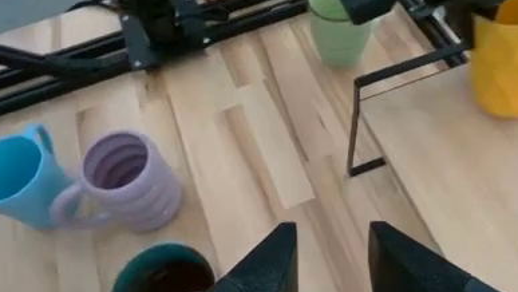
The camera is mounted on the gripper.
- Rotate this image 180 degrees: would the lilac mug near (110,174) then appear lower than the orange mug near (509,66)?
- No.
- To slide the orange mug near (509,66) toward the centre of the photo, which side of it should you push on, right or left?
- Right.
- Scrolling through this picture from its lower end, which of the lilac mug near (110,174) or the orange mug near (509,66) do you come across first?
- The lilac mug.
